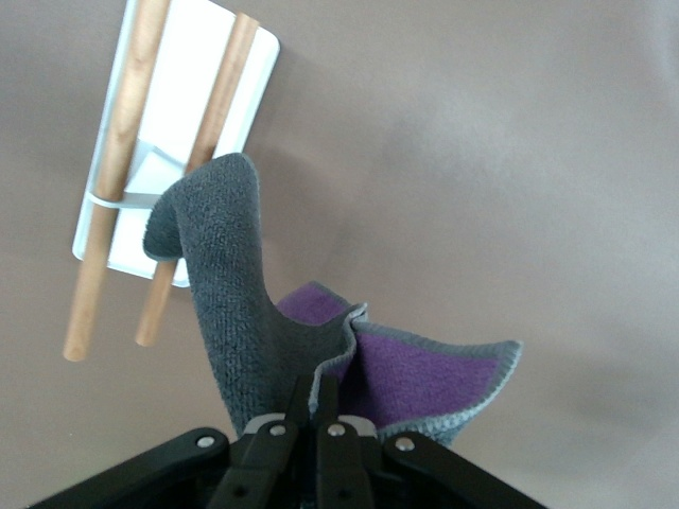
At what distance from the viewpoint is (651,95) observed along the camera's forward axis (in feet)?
1.36

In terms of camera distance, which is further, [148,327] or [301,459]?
[148,327]

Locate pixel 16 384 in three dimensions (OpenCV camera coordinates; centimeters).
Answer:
(-33.6, 12.9, 42.0)

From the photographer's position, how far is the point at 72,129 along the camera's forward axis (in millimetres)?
324

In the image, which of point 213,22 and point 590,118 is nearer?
point 213,22

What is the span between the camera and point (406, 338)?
0.18m

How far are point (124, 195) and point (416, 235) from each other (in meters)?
0.28

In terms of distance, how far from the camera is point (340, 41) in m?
0.33

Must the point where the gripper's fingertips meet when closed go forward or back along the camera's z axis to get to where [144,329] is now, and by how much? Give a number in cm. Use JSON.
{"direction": "forward", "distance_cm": 14.2}

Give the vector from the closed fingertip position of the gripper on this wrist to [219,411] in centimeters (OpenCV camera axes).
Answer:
(-13.9, 12.2, 33.0)

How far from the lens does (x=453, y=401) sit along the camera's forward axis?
138 millimetres

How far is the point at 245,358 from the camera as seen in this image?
15.1cm

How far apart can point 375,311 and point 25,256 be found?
0.34 meters

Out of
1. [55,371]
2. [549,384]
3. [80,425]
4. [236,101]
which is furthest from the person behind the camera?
[549,384]

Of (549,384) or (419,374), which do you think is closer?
(419,374)

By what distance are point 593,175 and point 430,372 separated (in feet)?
1.32

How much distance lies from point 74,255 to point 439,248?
35.8cm

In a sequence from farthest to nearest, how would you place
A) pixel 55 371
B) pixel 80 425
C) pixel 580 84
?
pixel 80 425 > pixel 55 371 > pixel 580 84

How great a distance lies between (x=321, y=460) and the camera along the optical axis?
10.1 cm

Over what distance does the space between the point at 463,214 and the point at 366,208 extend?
0.11m

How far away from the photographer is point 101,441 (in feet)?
1.57

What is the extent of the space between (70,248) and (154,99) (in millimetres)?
158

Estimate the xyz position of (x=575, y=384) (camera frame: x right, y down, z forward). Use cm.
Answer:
(35.0, 18.9, 61.4)

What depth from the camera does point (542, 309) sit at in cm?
52.4

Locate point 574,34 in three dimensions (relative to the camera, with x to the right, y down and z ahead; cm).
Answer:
(21.0, -20.4, 37.0)

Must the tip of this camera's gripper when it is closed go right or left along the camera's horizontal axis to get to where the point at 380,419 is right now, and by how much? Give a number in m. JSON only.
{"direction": "right", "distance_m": 0.024}

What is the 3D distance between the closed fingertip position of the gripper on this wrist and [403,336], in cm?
4.9
